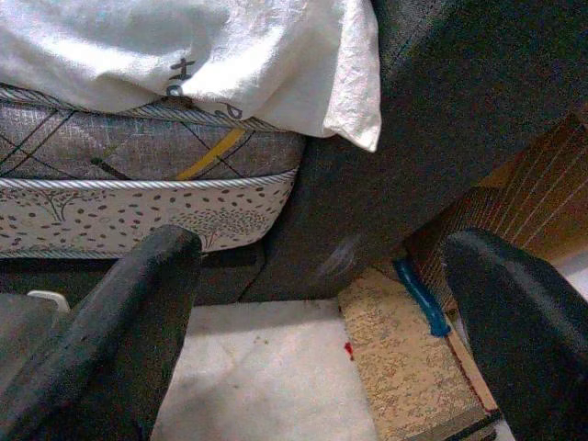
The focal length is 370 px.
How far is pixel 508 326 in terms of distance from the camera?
0.242 feet

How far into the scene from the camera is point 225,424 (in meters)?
0.61

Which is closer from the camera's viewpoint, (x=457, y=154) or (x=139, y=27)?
(x=139, y=27)

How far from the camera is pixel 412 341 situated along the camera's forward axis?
72.1 centimetres

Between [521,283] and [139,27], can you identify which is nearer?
[521,283]

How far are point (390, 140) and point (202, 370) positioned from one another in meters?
0.52

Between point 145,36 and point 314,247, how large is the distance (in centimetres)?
35.0

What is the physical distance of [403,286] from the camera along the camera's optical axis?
77.9 centimetres

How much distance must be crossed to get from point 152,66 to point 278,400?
1.943 ft

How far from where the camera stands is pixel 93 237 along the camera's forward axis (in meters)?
0.40

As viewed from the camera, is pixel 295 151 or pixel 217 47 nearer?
pixel 217 47

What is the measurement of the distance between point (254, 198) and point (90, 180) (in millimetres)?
157

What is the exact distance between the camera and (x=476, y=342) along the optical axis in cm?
8.7

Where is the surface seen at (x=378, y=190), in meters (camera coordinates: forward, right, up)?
(0.406, 0.091, 0.029)

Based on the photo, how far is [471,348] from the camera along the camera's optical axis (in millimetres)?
89

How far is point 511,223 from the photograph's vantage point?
2.022 ft

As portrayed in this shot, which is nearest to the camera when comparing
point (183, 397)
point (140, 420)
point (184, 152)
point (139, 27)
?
point (140, 420)

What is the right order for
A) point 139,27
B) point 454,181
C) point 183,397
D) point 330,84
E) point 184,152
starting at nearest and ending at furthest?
point 139,27, point 330,84, point 184,152, point 454,181, point 183,397

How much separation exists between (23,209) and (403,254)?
0.67 m

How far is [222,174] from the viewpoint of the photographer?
0.36 metres

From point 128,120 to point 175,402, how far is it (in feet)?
1.60

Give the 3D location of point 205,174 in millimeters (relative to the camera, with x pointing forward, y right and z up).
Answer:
(352, -84, 41)

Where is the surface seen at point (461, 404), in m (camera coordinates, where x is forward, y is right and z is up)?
(0.680, 0.305, -0.341)
